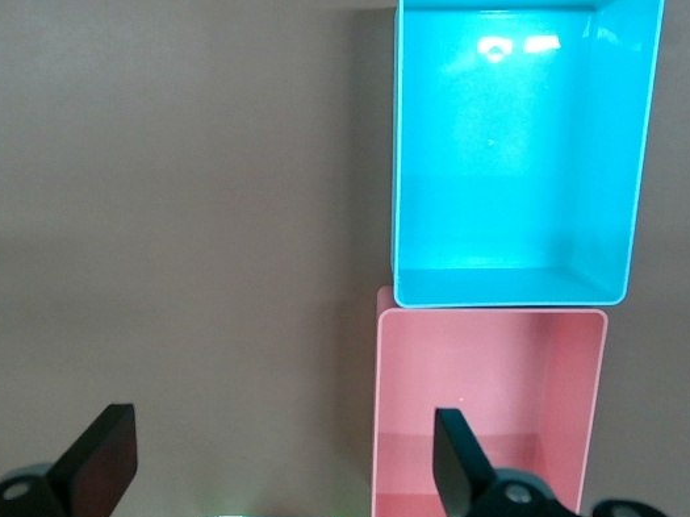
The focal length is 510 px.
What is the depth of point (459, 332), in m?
0.638
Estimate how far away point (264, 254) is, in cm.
61.8
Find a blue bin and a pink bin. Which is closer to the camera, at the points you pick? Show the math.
Blue bin: at (525, 67), depth ≈ 56.9 cm
Pink bin: at (519, 369), depth ≈ 65.0 cm
Compare the depths: 56.9 < 65.0
Closer: blue bin
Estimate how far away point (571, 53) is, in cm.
56.5
